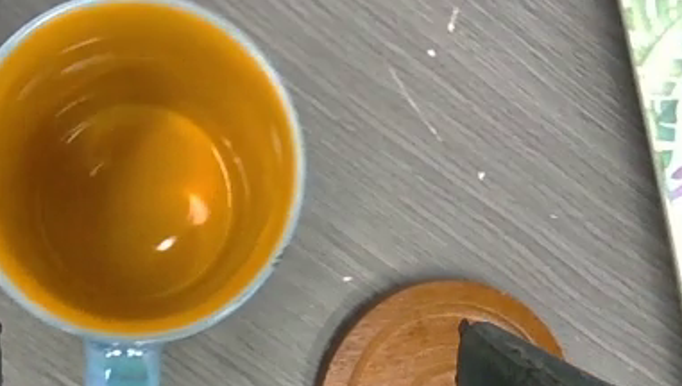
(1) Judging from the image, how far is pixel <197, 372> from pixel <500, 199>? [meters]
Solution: ~0.146 meters
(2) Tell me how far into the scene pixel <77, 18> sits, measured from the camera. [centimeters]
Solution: Around 18.5 centimeters.
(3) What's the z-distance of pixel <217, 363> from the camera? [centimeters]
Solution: About 30.3 centimeters.
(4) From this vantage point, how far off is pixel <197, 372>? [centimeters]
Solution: That's 30.0 centimeters.
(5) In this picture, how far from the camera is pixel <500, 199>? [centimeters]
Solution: Depth: 34.0 centimeters.
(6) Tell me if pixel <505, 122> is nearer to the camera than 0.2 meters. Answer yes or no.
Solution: No.
